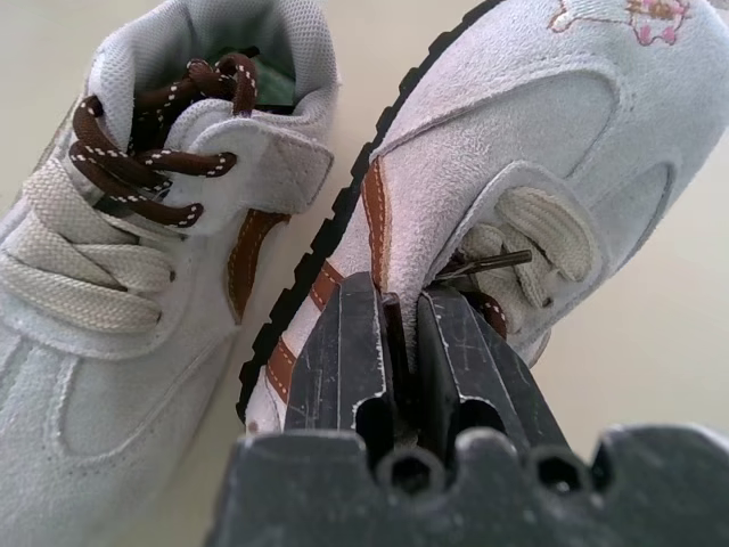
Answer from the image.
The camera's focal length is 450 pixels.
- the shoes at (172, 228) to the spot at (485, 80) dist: 81 millimeters
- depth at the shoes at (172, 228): 112 millimeters
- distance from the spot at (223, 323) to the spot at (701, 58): 139 millimeters
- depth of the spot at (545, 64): 93 millimeters
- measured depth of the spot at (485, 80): 95 millimeters
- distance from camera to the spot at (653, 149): 102 millimeters
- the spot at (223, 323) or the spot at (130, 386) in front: the spot at (130, 386)
